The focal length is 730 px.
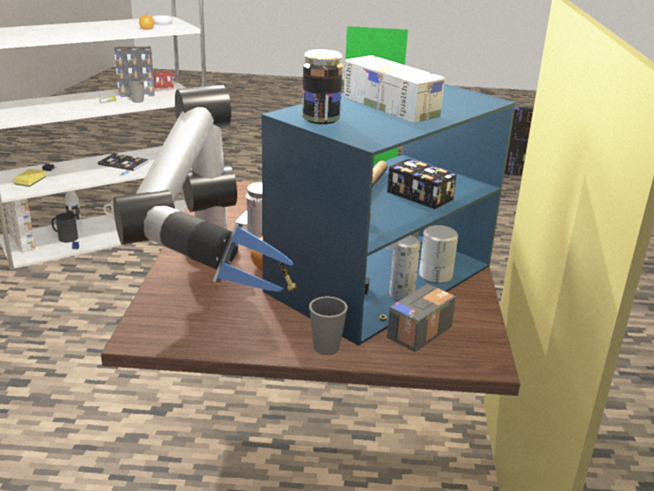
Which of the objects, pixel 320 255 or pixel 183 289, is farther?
pixel 183 289

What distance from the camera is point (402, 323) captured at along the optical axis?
4.551ft

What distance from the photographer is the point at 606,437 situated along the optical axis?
7.504 feet

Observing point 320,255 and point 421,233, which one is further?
point 421,233

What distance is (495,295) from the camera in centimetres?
158.6

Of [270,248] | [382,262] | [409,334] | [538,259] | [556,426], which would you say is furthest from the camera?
[538,259]

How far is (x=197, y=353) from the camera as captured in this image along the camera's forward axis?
4.470ft

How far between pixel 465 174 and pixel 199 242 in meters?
0.671

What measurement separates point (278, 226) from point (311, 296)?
152 millimetres

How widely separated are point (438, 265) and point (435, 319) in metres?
0.208

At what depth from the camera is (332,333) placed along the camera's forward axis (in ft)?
4.405

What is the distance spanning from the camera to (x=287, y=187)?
4.591 feet

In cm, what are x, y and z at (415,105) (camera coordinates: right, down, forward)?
(16.3, -25.9, 135.7)

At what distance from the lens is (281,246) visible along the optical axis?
147.0 centimetres

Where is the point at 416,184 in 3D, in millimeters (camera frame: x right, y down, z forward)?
(184, -124, 1502)

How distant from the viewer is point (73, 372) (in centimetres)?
248.0

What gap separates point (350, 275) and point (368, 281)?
8.29 inches
